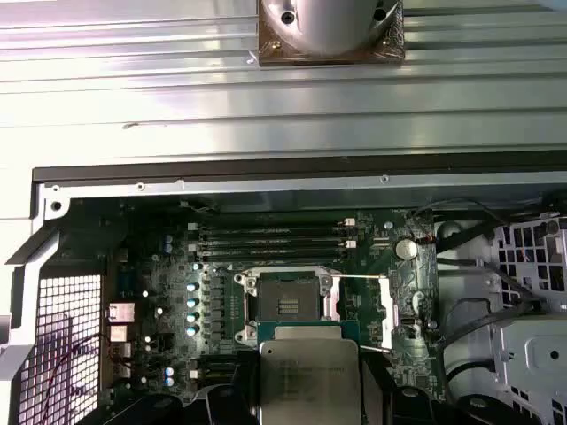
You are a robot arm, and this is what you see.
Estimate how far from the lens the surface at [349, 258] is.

33.7 centimeters

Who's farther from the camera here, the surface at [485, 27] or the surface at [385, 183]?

the surface at [485, 27]

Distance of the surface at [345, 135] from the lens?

37.1 centimeters

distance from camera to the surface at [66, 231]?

22.3 centimeters

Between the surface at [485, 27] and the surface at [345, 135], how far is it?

19.6 centimeters

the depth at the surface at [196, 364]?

32.2 centimeters

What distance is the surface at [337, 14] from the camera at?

33.0 centimeters

